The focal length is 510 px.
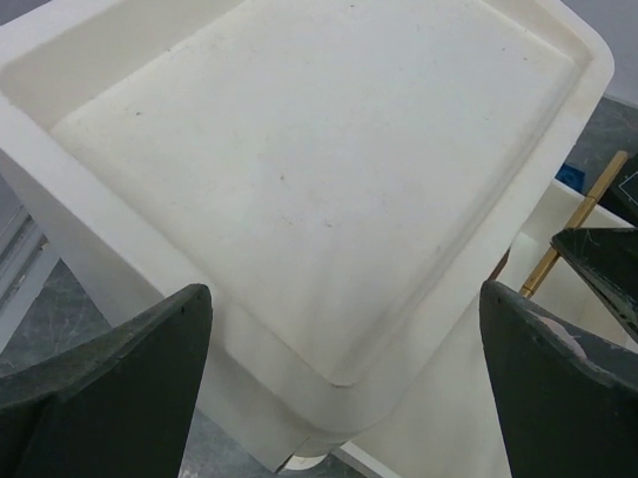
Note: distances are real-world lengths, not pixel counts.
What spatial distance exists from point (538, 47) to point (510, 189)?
11.7 cm

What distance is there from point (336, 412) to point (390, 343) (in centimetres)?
3.1

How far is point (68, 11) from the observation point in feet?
0.656

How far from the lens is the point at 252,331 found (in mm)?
173

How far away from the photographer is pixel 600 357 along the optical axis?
87mm

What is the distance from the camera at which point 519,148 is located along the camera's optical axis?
0.246 meters

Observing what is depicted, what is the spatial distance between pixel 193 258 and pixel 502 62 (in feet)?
0.653

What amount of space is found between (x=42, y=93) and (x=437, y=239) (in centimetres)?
17.0

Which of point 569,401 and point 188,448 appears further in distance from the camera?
point 188,448

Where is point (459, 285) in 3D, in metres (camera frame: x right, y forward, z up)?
(0.056, 0.198, -0.019)

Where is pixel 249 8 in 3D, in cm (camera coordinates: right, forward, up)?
(-3.6, 26.6, 12.1)

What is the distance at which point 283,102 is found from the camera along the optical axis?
0.785 ft

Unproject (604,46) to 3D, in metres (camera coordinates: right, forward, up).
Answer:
(0.164, 0.279, 0.111)

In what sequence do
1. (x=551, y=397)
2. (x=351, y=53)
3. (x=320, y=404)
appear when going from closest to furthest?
(x=551, y=397), (x=320, y=404), (x=351, y=53)

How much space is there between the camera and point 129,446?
3.77 inches

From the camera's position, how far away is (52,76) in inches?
8.02

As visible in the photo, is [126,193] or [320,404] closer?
[320,404]

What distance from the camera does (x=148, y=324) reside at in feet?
0.361

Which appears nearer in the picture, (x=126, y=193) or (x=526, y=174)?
(x=126, y=193)

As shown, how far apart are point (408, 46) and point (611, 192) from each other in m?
0.357

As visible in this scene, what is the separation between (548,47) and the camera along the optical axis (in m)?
0.287

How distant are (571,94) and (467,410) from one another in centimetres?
21.5

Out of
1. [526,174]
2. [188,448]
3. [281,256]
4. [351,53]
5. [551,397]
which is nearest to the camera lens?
[551,397]
